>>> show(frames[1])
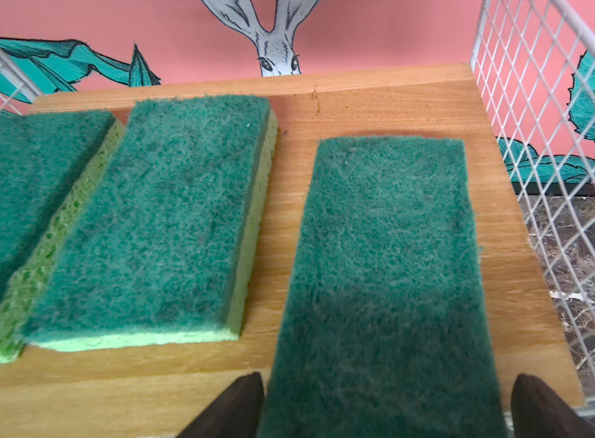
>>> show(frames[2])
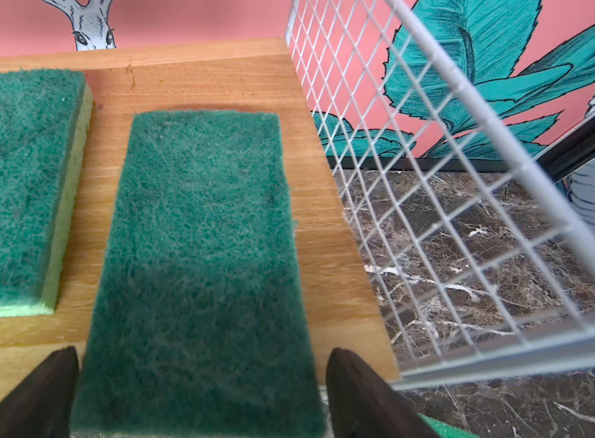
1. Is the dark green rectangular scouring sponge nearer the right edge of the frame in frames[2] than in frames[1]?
No
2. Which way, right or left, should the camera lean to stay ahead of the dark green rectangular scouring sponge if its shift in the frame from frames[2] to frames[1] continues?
Right
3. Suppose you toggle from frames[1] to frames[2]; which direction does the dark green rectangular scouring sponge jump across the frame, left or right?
Left
